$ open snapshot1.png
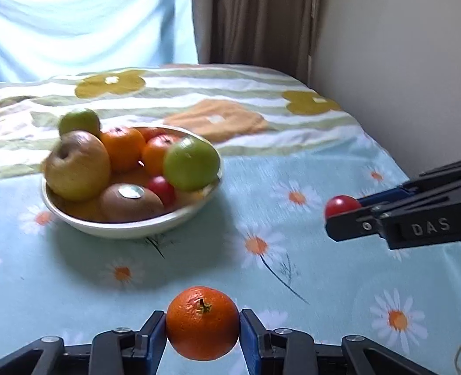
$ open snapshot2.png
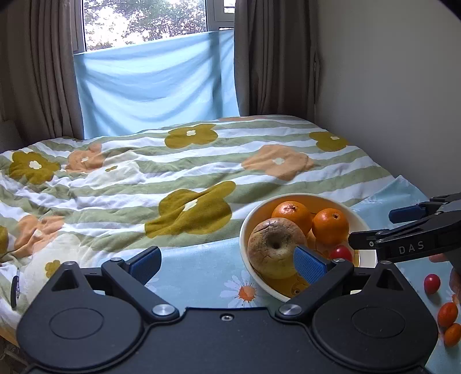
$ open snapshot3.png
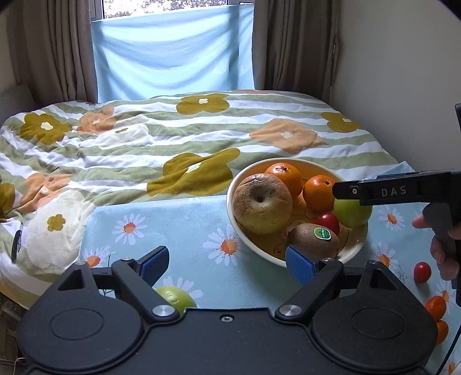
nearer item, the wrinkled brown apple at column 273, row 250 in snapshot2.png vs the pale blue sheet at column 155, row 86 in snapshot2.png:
the wrinkled brown apple
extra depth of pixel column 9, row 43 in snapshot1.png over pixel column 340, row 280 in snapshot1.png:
97.0 cm
